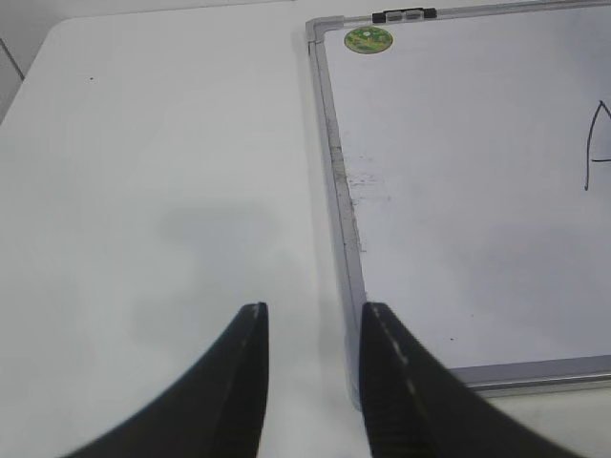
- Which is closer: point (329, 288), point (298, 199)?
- point (329, 288)
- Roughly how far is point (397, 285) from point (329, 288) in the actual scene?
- 5.0 cm
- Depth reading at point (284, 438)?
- 28.6 cm
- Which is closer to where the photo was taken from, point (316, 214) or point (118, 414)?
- point (118, 414)
